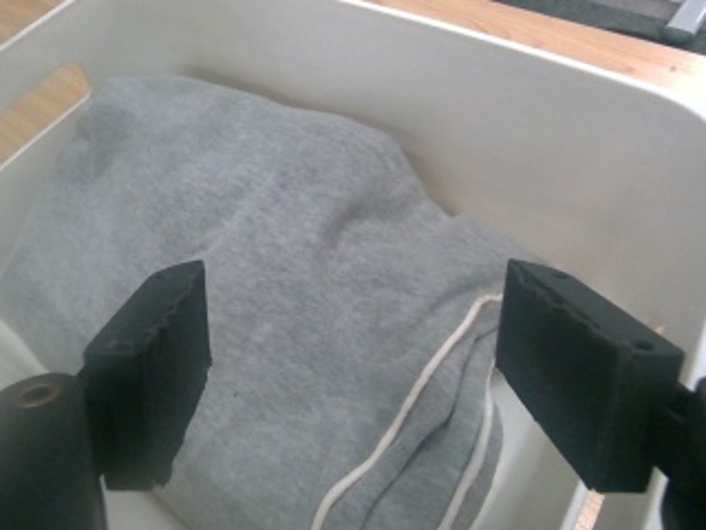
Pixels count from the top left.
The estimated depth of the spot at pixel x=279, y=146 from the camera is 20.8 centimeters.
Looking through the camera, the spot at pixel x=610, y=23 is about 134.1 centimeters away.
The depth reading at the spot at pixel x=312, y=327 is 16.8 centimeters.
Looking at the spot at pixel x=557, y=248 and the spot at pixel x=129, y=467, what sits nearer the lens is the spot at pixel x=129, y=467.
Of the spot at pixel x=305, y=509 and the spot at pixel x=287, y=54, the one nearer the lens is the spot at pixel x=305, y=509.
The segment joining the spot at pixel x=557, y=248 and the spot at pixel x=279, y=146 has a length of 13.6 centimeters.
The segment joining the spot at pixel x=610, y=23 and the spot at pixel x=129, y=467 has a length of 161.2 centimeters.
